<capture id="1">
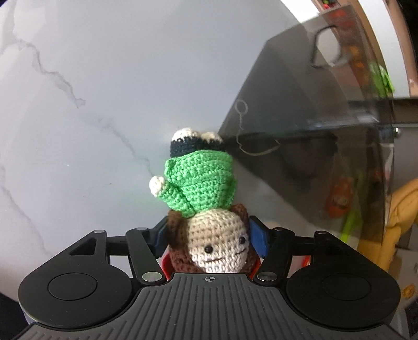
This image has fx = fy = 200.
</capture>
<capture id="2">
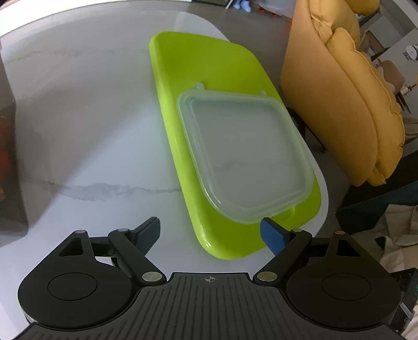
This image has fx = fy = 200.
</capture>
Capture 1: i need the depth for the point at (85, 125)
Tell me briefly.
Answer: Close to 127 mm.
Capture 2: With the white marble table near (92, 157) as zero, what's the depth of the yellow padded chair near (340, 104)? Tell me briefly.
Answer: About 261 mm.
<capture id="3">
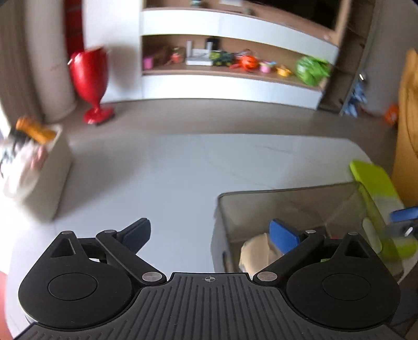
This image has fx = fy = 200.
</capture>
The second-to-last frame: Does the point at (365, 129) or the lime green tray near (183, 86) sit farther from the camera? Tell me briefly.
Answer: My answer is the point at (365, 129).
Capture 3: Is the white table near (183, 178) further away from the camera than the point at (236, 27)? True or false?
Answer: false
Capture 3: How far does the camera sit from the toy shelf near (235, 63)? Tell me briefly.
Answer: Looks like 1527 mm.
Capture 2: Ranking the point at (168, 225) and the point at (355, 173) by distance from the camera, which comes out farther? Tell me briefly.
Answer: The point at (355, 173), I'd say.
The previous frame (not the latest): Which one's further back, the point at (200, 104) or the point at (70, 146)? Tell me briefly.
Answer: The point at (200, 104) is deeper.
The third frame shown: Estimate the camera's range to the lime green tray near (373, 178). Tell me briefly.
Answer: I'd estimate 529 mm.
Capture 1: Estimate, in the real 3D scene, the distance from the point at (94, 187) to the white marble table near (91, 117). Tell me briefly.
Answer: Close to 56 mm.
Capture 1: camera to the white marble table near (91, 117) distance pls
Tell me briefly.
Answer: That's 129 mm.
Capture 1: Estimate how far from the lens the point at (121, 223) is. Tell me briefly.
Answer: That's 149 mm.
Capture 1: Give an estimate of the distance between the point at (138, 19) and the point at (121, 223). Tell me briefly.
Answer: 185 mm or so.
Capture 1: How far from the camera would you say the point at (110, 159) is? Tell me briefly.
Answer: Maybe 141 mm.
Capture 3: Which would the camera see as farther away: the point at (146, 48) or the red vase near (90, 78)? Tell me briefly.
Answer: The point at (146, 48) is deeper.
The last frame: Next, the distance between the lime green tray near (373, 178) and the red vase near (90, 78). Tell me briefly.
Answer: roughly 1541 mm
